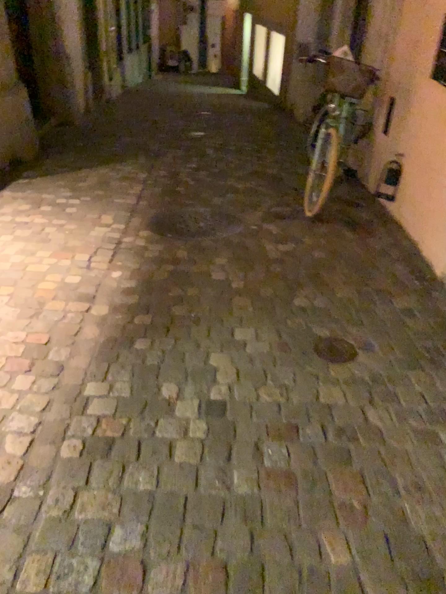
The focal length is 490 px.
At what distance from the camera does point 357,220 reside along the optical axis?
370cm

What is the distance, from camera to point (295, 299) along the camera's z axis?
8.41 ft

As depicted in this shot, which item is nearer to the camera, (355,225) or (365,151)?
(355,225)

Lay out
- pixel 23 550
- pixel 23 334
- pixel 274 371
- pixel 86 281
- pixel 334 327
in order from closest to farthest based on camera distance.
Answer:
1. pixel 23 550
2. pixel 274 371
3. pixel 23 334
4. pixel 334 327
5. pixel 86 281

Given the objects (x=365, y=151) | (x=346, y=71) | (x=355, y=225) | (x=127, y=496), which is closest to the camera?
(x=127, y=496)

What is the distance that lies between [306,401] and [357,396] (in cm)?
20

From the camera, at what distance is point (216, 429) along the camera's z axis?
1.72 m

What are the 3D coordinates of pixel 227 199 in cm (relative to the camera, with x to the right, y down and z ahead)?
(5, -76, 410)

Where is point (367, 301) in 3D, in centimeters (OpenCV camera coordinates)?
(75, 6, 256)

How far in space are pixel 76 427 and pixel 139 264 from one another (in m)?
1.35

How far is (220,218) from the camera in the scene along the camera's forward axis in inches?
145

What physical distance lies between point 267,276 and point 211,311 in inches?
19.9

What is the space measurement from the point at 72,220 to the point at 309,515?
2.69 meters

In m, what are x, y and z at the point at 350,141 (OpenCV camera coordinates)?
(1.12, -1.30, 4.30)

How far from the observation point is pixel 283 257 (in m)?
3.04

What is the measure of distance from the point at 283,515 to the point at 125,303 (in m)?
1.37

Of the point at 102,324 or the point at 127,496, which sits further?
the point at 102,324

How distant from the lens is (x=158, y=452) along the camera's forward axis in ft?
5.28

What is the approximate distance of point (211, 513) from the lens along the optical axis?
141 cm

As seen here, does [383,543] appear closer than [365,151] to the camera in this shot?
Yes

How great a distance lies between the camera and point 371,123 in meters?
4.20

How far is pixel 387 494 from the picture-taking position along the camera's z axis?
4.92ft

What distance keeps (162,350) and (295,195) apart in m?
2.54
